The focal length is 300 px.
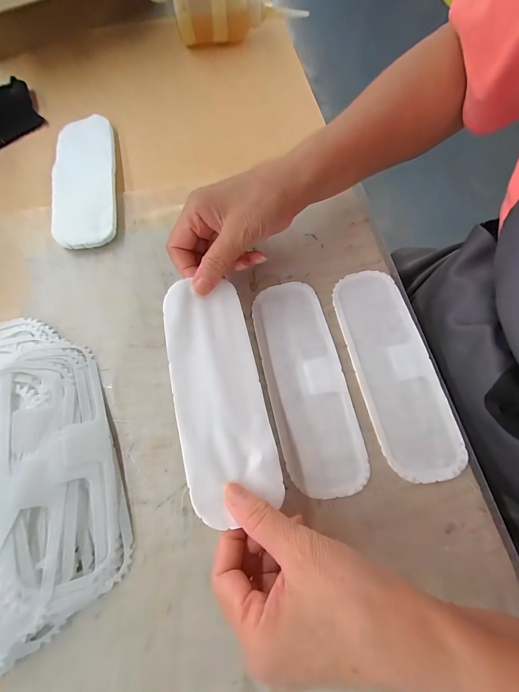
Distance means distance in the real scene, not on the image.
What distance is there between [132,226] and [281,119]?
1.674 feet

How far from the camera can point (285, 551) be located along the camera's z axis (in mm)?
168

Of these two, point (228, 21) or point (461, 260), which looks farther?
point (228, 21)

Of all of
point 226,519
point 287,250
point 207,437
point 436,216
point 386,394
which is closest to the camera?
point 226,519

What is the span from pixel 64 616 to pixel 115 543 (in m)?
0.05

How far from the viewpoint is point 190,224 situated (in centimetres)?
24.0

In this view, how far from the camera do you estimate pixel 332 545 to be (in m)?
0.17

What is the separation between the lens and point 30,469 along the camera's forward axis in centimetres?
21.3

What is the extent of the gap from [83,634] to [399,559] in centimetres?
23.0

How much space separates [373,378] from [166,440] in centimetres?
19.0

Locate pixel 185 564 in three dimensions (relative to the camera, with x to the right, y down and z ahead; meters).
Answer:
(-0.055, 0.163, 0.221)

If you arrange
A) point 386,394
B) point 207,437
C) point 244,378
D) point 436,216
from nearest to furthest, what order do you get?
1. point 207,437
2. point 244,378
3. point 386,394
4. point 436,216

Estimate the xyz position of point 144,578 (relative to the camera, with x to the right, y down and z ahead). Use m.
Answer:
(-0.085, 0.173, 0.220)

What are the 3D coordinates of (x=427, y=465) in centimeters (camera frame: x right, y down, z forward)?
(13.6, 9.7, 24.1)

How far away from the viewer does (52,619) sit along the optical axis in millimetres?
198

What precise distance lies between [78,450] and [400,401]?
0.27 m

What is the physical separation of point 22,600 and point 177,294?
0.755ft

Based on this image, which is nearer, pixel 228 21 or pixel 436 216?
pixel 228 21

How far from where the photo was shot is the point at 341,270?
0.995ft

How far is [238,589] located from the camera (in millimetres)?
169

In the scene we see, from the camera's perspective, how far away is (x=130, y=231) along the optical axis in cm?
32.4

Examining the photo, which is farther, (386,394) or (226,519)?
(386,394)

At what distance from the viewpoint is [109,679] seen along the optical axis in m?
0.20
